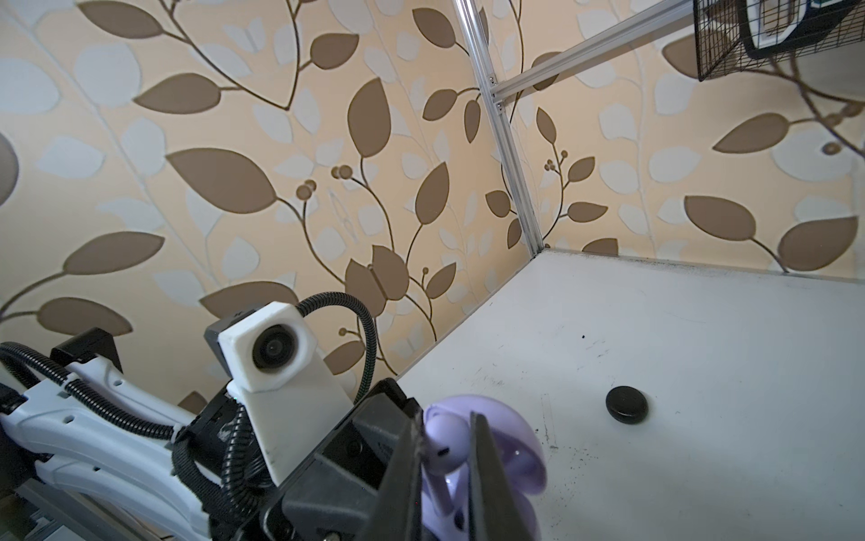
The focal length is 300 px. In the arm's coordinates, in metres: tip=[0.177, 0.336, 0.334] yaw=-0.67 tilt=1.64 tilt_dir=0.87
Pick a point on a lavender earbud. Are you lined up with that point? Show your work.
Lavender earbud: pixel (445, 445)
Where the gripper would land if lowered vertically: below the picture
Gap right in the picture ≈ 0.000 m
Gap up in the picture ≈ -0.002 m
Picture right, in the arm's axes = (cos(yaw), sin(yaw)) = (cos(-0.67), sin(-0.67)) = (0.784, -0.621)
Picture up, in the arm's axes = (-sin(yaw), cos(yaw)) = (0.621, 0.784)
Move = gap right · picture right + gap up · picture up = 0.000 · (0.784, -0.621) + (-0.002) · (0.621, 0.784) = (-0.001, -0.002) m
New position = tip + move = (0.177, 0.336) + (-0.001, -0.002) = (0.176, 0.334) m
Distance to move = √((-0.001)² + (-0.002)²) = 0.002 m
Lined up (within 0.02 m)? 0.002 < 0.02, so yes
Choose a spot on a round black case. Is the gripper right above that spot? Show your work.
Round black case: pixel (627, 405)
Where the gripper would land if lowered vertically: below the picture
Gap right in the picture ≈ 0.139 m
Gap up in the picture ≈ 0.234 m
Picture right, in the arm's axes = (cos(yaw), sin(yaw)) = (cos(-0.67), sin(-0.67)) = (0.784, -0.621)
Picture up, in the arm's axes = (-sin(yaw), cos(yaw)) = (0.621, 0.784)
Move = gap right · picture right + gap up · picture up = 0.139 · (0.784, -0.621) + 0.234 · (0.621, 0.784) = (0.254, 0.097) m
New position = tip + move = (0.177, 0.336) + (0.254, 0.097) = (0.431, 0.433) m
Distance to move = √(0.254² + 0.097²) = 0.272 m
Lined up (within 0.02 m)? 0.272 ≥ 0.02, so no
